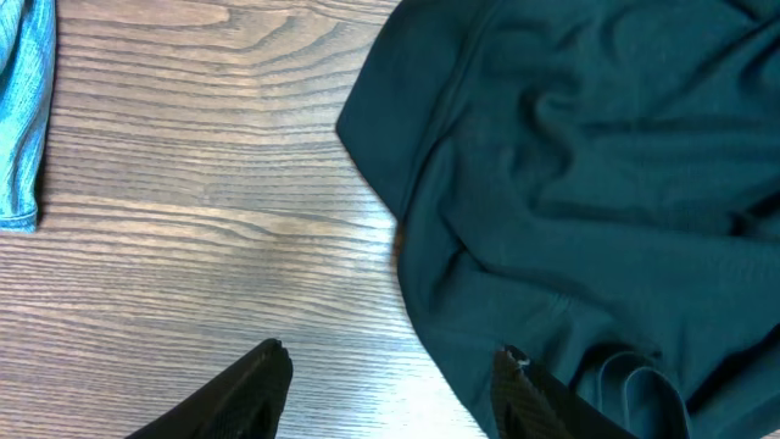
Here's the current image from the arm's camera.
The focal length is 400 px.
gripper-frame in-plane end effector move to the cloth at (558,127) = right 0.107 m; up 0.015 m
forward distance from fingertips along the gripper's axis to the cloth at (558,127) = 0.181 m
